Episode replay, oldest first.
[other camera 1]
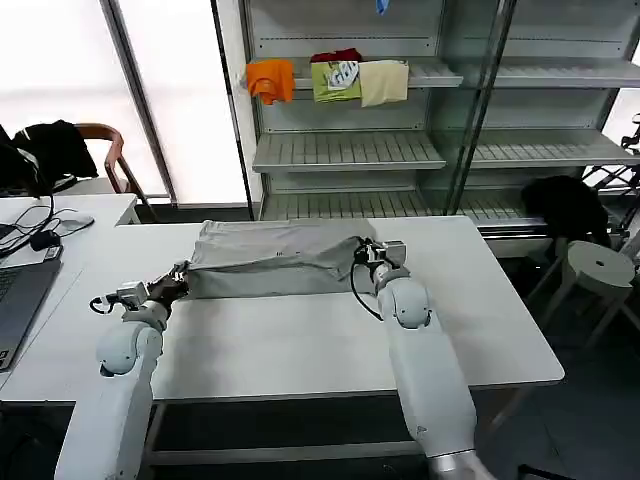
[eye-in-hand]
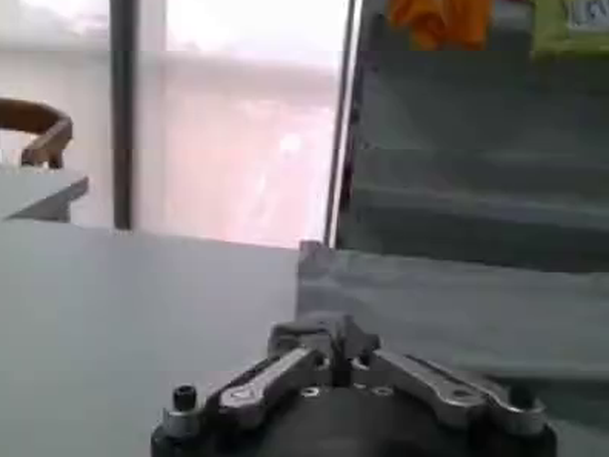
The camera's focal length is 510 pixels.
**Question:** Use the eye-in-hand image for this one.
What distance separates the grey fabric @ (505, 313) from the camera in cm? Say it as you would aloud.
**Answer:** forty centimetres

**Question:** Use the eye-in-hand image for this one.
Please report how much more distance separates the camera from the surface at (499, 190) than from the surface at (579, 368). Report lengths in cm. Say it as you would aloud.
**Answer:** seventy-three centimetres

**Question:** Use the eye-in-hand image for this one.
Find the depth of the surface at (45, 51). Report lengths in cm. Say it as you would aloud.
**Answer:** one hundred fifty-six centimetres

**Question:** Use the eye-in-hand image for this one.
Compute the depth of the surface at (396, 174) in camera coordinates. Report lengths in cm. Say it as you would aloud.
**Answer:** one hundred twelve centimetres

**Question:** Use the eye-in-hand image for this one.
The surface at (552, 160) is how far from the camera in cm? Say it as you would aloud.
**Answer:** one hundred thirty-three centimetres

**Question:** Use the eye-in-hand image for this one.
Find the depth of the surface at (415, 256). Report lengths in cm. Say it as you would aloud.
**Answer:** one hundred forty centimetres

